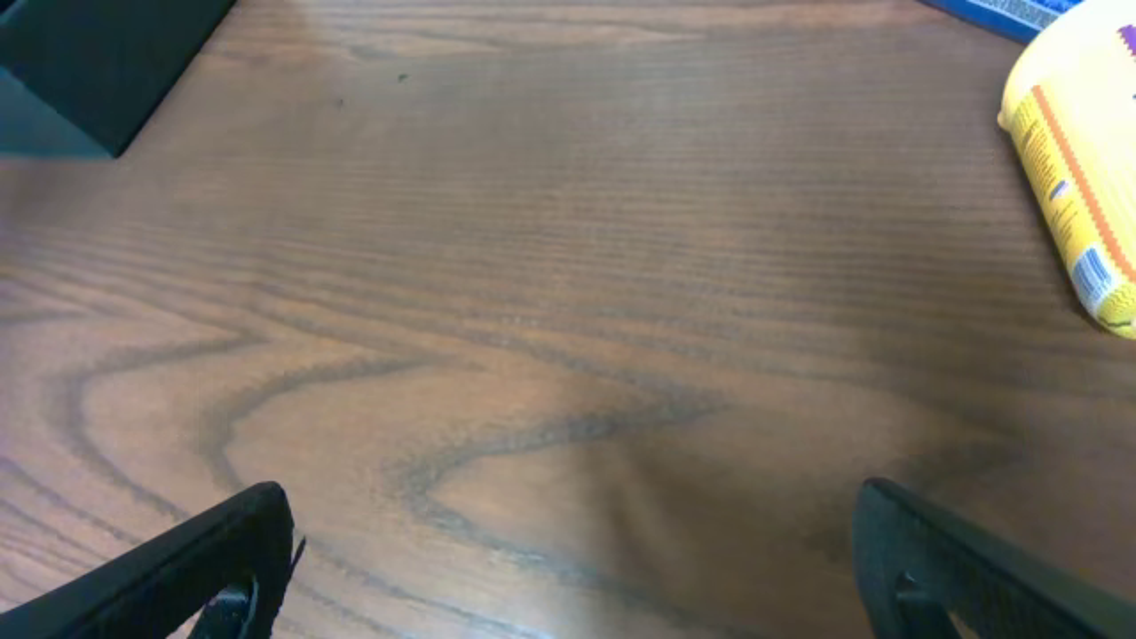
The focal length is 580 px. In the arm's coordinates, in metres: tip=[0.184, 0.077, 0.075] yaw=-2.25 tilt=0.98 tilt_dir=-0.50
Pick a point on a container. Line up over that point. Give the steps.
Container: at (1067, 116)
Where the gripper would land: (639, 582)
Error right in the picture ≈ 0.136 m
Error up in the picture ≈ 0.114 m
Picture right, in the arm's axes = (cos(yaw), sin(yaw)) = (cos(-2.25), sin(-2.25)) = (-0.628, -0.778)
Picture up, in the arm's axes = (-sin(yaw), cos(yaw)) = (0.778, -0.628)
Move = error right × picture right + error up × picture up = 0.136 × (-0.628, -0.778) + 0.114 × (0.778, -0.628) = (0.003, -0.177) m
Goal = tip + move = (0.184, 0.077) + (0.003, -0.177) = (0.187, -0.100) m
Distance to move = √(0.003² + (-0.177)²) = 0.177 m
Lined up already (within 0.02 m)? 0.177 ≥ 0.02, so no
